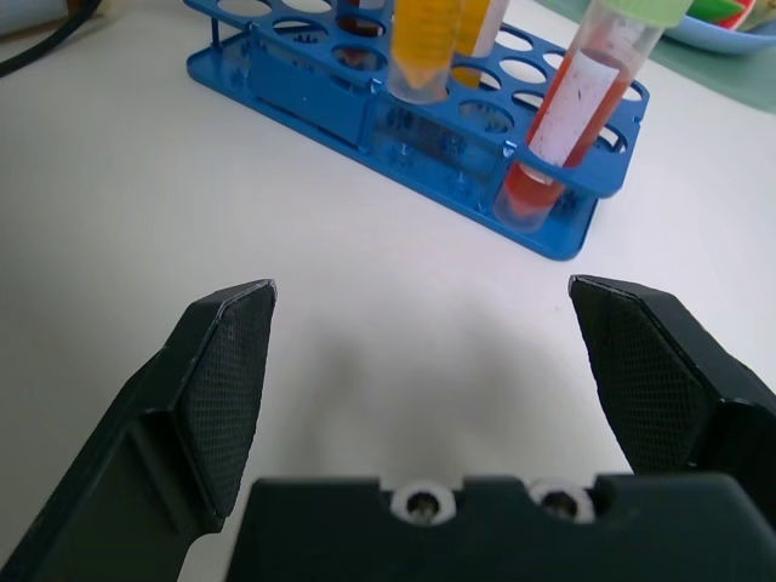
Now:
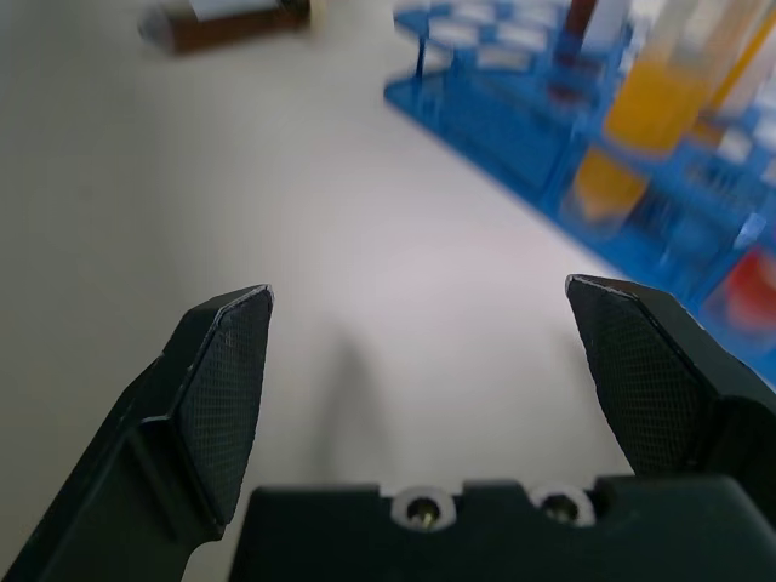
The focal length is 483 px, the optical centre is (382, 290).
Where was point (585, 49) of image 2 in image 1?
[362, 15]
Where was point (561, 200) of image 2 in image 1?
[377, 152]
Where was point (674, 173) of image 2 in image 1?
[454, 115]
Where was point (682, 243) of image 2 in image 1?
[470, 169]
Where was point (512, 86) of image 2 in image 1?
[309, 54]
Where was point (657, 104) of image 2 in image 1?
[429, 60]
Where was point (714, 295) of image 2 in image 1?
[500, 206]
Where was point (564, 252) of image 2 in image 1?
[385, 194]
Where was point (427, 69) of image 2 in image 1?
[223, 40]
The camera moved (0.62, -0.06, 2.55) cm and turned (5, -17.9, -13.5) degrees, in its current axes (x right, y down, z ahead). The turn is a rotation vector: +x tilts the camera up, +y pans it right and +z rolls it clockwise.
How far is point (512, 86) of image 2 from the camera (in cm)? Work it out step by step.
In image 1: (309, 54)
Lens distortion: small
Corrected for the turn = (309, 54) rotated by (-5, 17.9, 13.5) degrees = (511, 108)
Shift in y = 108 − 86 = 22 px
Pixels from centre = 108 − 290 = -182 px
Depth = (focal length × move down − pixels from centre × move ahead) ÷ shift = (483 × (-0.06) − (-182) × 2.55) ÷ 22 = (-28.98 − (-464.1)) ÷ 22 = 435.12 ÷ 22 = 19.8 cm
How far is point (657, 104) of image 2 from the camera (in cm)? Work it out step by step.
In image 1: (429, 60)
Lens distortion: small
Corrected for the turn = (429, 60) rotated by (-5, 17.9, 13.5) degrees = (638, 126)
Shift in y = 126 − 104 = 22 px
Pixels from centre = 126 − 290 = -164 px
Depth = (focal length × move down − pixels from centre × move ahead) ÷ shift = (483 × (-0.06) − (-164) × 2.55) ÷ 22 = (-28.98 − (-418.2)) ÷ 22 = 389.22 ÷ 22 = 17.7 cm
